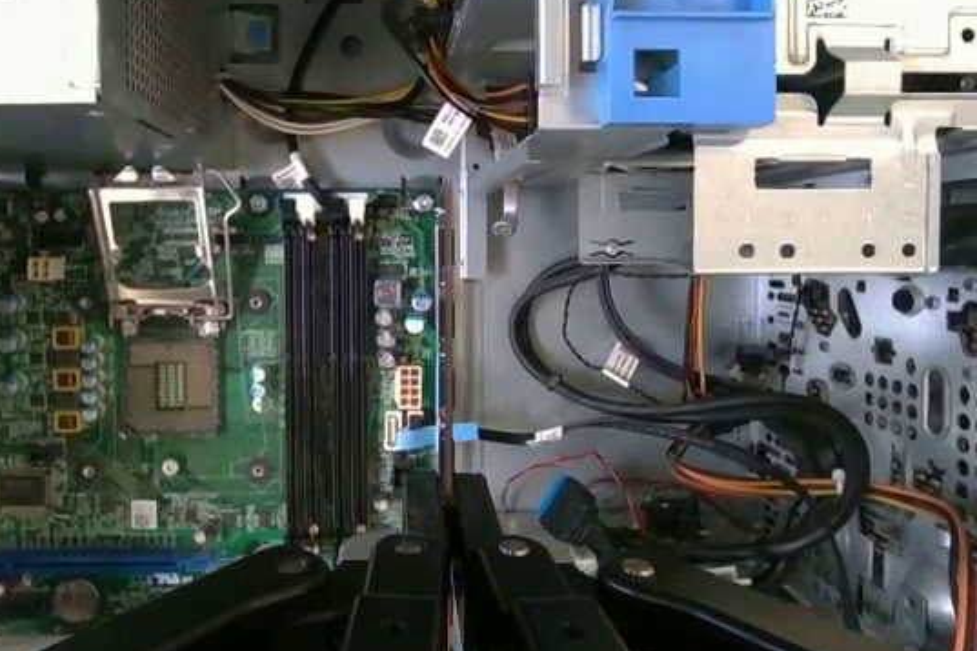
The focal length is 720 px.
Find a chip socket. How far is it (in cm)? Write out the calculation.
Location: (170, 373)
Edge pixels: (172, 340), (172, 431)
Span in the image = 431 - 340 = 91 px
Actual span ≈ 4.0 cm
Depth = focal length * actual span / span in the image = 720 * 4.0 / 91 = 31.6 cm
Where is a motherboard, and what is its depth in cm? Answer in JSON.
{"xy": [97, 455], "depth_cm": 31.9}
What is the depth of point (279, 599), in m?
0.098
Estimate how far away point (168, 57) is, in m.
0.230
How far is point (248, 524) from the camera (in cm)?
32.1
